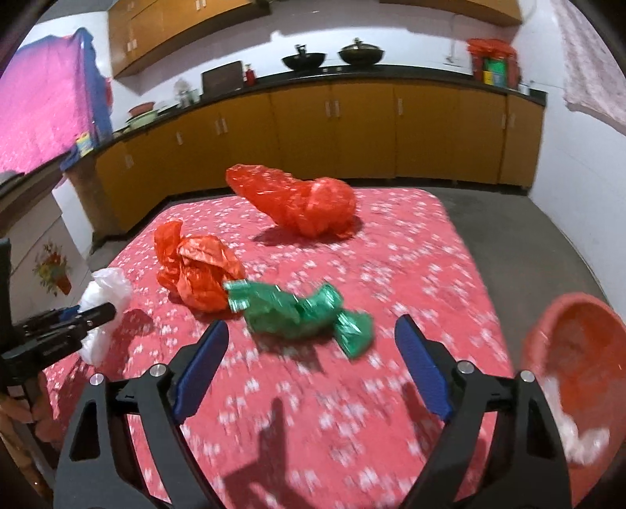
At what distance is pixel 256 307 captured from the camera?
15.9 centimetres

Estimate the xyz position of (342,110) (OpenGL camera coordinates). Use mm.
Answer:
(182, 870, -1260)

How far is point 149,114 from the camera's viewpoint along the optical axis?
1648 millimetres

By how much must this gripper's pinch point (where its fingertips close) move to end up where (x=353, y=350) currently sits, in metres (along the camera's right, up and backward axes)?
(0.029, -0.033, -0.036)

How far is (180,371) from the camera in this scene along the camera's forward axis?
0.227ft

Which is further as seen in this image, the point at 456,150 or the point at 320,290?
the point at 456,150

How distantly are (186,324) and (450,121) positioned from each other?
163.1cm

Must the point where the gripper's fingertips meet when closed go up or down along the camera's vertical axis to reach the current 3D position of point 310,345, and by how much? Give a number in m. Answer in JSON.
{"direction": "down", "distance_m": 0.036}

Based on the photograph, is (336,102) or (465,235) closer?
(465,235)

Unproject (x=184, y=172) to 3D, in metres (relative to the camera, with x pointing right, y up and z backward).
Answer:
(-1.038, 0.666, -1.676)

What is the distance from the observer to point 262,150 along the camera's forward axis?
1502 mm

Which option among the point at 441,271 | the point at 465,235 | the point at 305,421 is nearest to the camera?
the point at 305,421

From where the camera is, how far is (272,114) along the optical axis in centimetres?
133.5

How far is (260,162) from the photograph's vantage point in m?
1.561

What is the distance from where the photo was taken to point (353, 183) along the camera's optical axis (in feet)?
5.209

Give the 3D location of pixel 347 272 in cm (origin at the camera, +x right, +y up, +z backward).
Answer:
(3.5, -1.8, -24.3)

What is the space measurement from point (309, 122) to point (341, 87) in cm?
30.2

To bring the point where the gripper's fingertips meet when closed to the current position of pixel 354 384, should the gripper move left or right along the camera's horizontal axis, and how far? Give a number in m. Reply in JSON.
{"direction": "right", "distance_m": 0.028}

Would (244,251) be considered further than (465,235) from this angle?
No

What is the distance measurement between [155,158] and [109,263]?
95.0cm

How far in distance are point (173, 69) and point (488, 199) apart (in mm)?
2972

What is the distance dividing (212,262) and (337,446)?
0.173 m

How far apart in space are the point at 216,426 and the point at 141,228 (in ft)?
6.643

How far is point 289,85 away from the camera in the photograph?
3.943 feet

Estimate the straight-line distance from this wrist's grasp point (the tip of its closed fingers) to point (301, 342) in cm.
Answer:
6.7

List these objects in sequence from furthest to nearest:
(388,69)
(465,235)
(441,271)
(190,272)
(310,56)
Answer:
(388,69) → (310,56) → (465,235) → (441,271) → (190,272)

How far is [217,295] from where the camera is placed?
0.197 meters
